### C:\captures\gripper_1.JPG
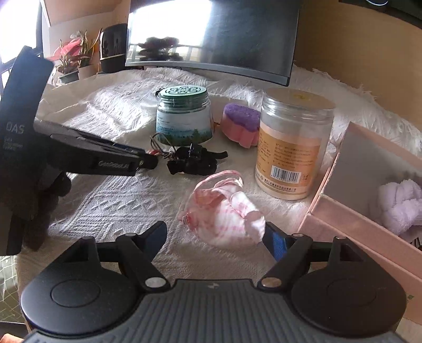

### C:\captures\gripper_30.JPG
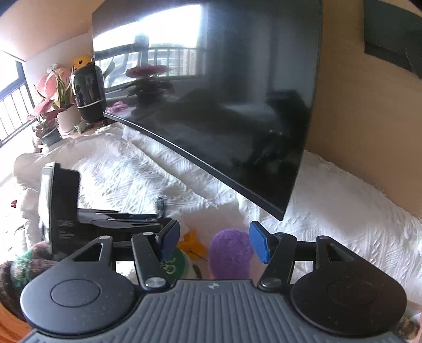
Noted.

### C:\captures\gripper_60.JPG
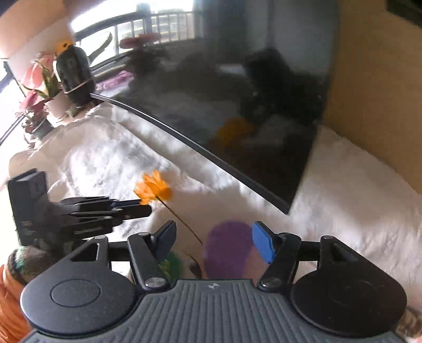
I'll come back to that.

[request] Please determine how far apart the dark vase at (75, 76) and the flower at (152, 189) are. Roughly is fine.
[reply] Best guess: 62 cm.
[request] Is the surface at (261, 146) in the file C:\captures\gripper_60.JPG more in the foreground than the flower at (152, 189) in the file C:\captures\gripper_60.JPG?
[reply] Yes
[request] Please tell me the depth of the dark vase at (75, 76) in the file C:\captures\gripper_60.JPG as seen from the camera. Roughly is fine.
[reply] 53 cm.
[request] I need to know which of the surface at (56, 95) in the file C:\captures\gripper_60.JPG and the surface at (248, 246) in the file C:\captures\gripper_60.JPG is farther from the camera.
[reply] It's the surface at (56, 95) in the file C:\captures\gripper_60.JPG.
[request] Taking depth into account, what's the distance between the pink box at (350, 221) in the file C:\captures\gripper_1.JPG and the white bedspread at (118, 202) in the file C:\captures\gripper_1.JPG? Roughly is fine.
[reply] That's roughly 21 cm.
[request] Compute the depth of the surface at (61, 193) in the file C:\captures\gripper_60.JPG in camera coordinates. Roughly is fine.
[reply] The camera is 40 cm from the surface at (61, 193) in the file C:\captures\gripper_60.JPG.
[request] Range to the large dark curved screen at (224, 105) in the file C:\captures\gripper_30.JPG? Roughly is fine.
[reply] Maybe 24 cm.
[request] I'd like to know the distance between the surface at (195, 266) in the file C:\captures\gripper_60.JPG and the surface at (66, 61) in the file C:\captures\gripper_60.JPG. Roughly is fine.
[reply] About 80 cm apart.
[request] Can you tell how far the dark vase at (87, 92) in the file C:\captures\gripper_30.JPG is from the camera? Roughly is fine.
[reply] Close to 62 cm.
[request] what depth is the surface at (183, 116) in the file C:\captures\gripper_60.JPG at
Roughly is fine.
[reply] Maybe 25 cm.
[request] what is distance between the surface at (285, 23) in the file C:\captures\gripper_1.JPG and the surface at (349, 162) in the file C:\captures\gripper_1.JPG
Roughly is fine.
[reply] 24 cm
